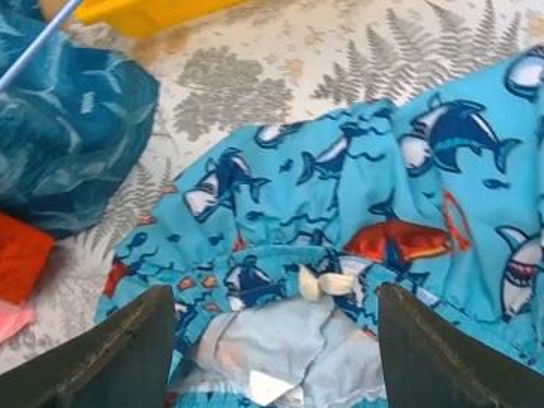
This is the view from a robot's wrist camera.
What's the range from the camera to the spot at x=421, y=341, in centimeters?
10.3 cm
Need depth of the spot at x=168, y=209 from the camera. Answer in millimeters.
425 mm
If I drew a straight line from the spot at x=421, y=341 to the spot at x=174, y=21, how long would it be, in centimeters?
51.1 cm
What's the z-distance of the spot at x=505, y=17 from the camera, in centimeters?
40.5 cm
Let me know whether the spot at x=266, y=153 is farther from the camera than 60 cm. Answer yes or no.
no
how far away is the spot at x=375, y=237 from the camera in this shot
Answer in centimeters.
35.7 cm
